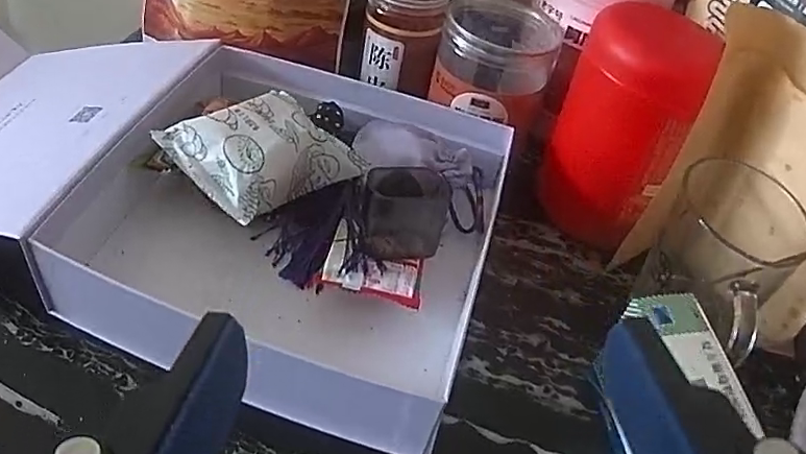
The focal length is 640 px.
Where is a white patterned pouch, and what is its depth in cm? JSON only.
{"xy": [258, 152], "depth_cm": 34.5}
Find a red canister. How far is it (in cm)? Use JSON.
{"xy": [645, 68], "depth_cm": 36.1}
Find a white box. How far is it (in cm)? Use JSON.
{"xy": [129, 252], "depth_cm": 35.8}
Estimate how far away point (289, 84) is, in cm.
45.9
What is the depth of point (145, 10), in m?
0.50
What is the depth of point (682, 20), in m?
0.40
